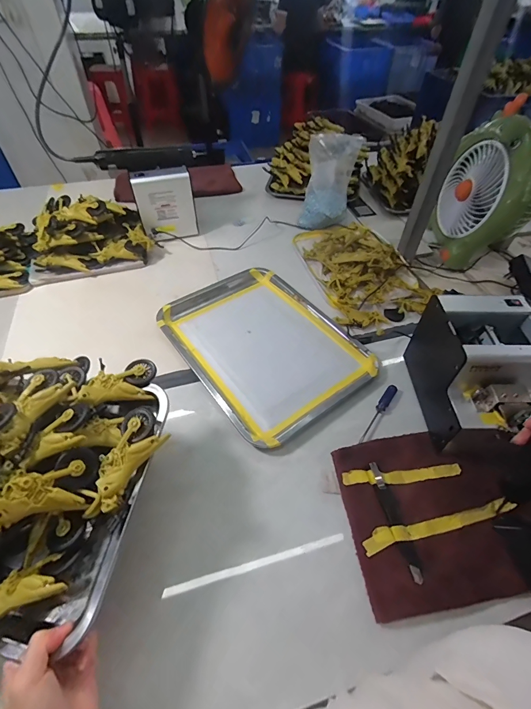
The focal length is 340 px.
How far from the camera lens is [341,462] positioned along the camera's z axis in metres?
0.461

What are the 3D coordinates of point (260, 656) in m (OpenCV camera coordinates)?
(-0.006, 0.304, 0.342)

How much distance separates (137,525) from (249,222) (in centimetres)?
71.5

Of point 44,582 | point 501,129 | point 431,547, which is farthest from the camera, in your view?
point 501,129

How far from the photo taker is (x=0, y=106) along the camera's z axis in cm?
164.6

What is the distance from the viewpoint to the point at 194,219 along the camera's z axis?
795 mm

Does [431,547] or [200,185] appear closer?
[431,547]

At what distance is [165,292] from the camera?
71.3 centimetres

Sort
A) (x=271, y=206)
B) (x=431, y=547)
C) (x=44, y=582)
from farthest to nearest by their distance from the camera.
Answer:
(x=271, y=206), (x=431, y=547), (x=44, y=582)

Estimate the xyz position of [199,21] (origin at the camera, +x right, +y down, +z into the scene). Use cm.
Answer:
(-29.0, -146.2, 149.1)

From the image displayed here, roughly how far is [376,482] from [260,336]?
1.009 feet

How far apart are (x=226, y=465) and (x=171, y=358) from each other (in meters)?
0.208

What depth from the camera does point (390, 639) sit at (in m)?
0.348

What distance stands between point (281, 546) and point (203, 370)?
0.278 metres

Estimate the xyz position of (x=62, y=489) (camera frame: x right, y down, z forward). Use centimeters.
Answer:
(-19.5, 13.0, 32.5)

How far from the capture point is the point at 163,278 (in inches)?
29.01

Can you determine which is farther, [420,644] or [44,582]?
[420,644]

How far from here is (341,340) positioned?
60.7 centimetres

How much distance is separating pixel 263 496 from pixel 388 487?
16.3 centimetres

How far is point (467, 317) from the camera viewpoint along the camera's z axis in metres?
0.466

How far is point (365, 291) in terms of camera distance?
0.685 meters

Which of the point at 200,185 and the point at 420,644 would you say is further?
the point at 200,185

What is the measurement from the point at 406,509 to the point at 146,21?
7.596 feet
